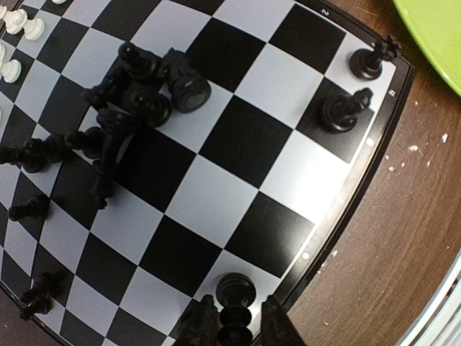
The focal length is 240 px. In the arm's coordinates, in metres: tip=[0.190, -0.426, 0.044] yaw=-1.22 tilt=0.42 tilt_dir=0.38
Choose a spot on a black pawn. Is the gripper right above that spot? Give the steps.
Black pawn: at (235, 291)
Going straight down, the gripper lands at: (239, 306)
Gap right in the image ≈ -0.001 m
Gap up in the image ≈ 0.007 m
Image right, in the arm's axes = (cos(yaw), sin(yaw)) = (cos(-1.22), sin(-1.22)) = (0.344, -0.939)
Image up, in the arm's axes = (-sin(yaw), cos(yaw)) = (0.939, 0.344)
Move = gap right · image right + gap up · image up = -0.001 · (0.344, -0.939) + 0.007 · (0.939, 0.344) = (0.006, 0.003) m
New position = tip + move = (0.190, -0.426) + (0.006, 0.003) = (0.196, -0.423) m
Distance to move = √(0.006² + 0.003²) = 0.007 m
Lined up (within 0.02 m)? 0.007 < 0.02, so yes
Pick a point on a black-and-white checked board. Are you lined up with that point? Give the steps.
Black-and-white checked board: at (240, 187)
Going straight down, the gripper lands at: (239, 306)
Gap right in the image ≈ 0.000 m
Gap up in the image ≈ 0.050 m
Image right, in the arm's axes = (cos(yaw), sin(yaw)) = (cos(-1.22), sin(-1.22)) = (0.344, -0.939)
Image up, in the arm's axes = (-sin(yaw), cos(yaw)) = (0.939, 0.344)
Move = gap right · image right + gap up · image up = 0.000 · (0.344, -0.939) + 0.050 · (0.939, 0.344) = (0.047, 0.017) m
New position = tip + move = (0.190, -0.426) + (0.047, 0.017) = (0.237, -0.409) m
Distance to move = √(0.047² + 0.017²) = 0.050 m
Lined up (within 0.02 m)? 0.050 ≥ 0.02, so no
